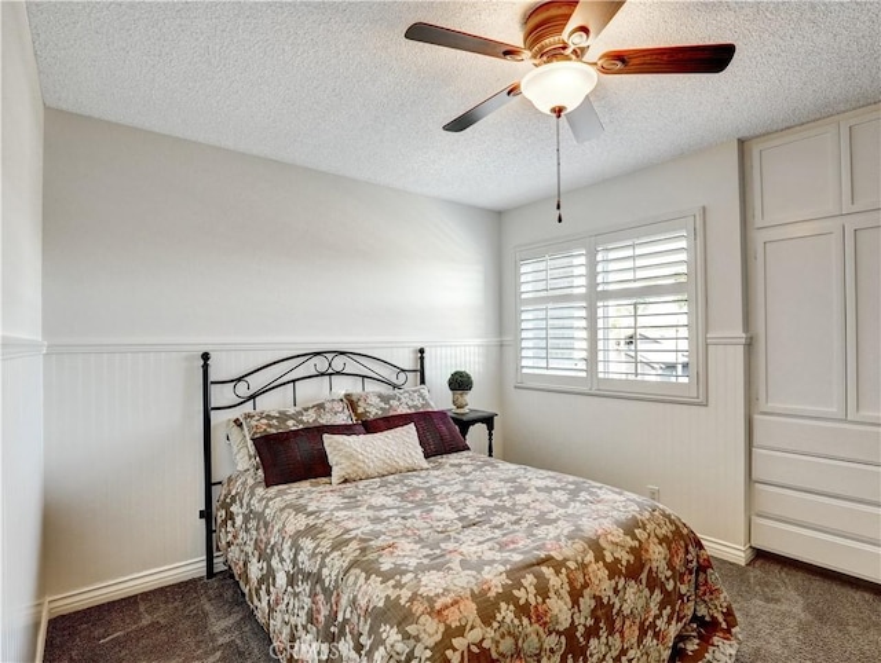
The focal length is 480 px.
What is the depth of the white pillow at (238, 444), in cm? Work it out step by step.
Edge pixels: (232, 418), (244, 470)
True span ≈ 30.3 cm
Span in the image = √((244 − 232)² + (470 − 418)²) = 53 px
Distance from the camera = focal length × true span / span in the image = 480 × 30.3 / 53 = 274.4 cm
